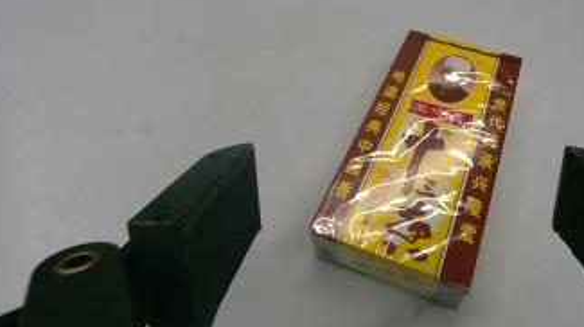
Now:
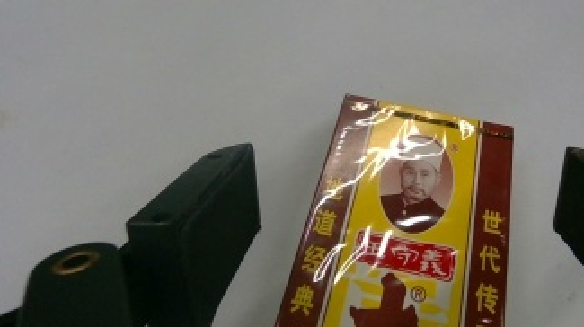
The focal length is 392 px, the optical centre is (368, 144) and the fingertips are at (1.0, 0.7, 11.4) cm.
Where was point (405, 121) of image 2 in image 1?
[448, 48]
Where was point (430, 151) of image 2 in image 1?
[462, 66]
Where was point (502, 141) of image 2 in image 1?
[513, 63]
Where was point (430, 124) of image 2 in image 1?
[464, 50]
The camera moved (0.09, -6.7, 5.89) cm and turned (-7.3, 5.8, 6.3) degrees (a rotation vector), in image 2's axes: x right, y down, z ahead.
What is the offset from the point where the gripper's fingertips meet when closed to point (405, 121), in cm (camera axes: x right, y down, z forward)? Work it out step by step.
Same point in image 1: (448, 48)
Lens distortion: small
Without the rotation = (448, 48) rotated by (7.3, -5.8, -6.3) degrees = (396, -11)
Parallax in y = -11 − 121 = -132 px
Pixels from centre = -11 − 144 = -155 px
Depth = (focal length × move down − pixels from centre × move ahead) ÷ parallax = (392 × (-6.7) − (-155) × 5.89) ÷ (-132) = (-2626.4 − (-912.95)) ÷ (-132) = -1713.45 ÷ (-132) = 13.0 cm
Right of the camera = (x − centre x) × depth ÷ focal length = (405 − 368) × 13.0 ÷ 392 = 1.2 cm
Down from the camera = (y − centre y) × depth ÷ focal length = (121 − 144) × 13.0 ÷ 392 = -0.8 cm
Offset = (right, down, depth) − fingertips = (1.2, -0.8, 13.0) − (1.0, 0.7, 11.4) = (0.2, -1.5, 1.6) cm
Between the fingers? no
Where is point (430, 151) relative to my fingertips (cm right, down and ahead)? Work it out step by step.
Same point in image 1: (462, 66)
Lens distortion: small
Without the rotation = (462, 66) rotated by (7.3, -5.8, -6.3) degrees = (412, 6)
Parallax in y = 6 − 151 = -145 px
Pixels from centre = 6 − 144 = -138 px
Depth = (focal length × move down − pixels from centre × move ahead) ÷ parallax = (392 × (-6.7) − (-138) × 5.89) ÷ (-145) = (-2626.4 − (-812.82)) ÷ (-145) = -1813.58 ÷ (-145) = 12.5 cm
Right of the camera = (x − centre x) × depth ÷ focal length = (430 − 368) × 12.5 ÷ 392 = 2.0 cm
Down from the camera = (y − centre y) × depth ÷ focal length = (151 − 144) × 12.5 ÷ 392 = 0.2 cm
Offset = (right, down, depth) − fingertips = (2.0, 0.2, 12.5) − (1.0, 0.7, 11.4) = (1.0, -0.5, 1.1) cm
Between the fingers? maybe
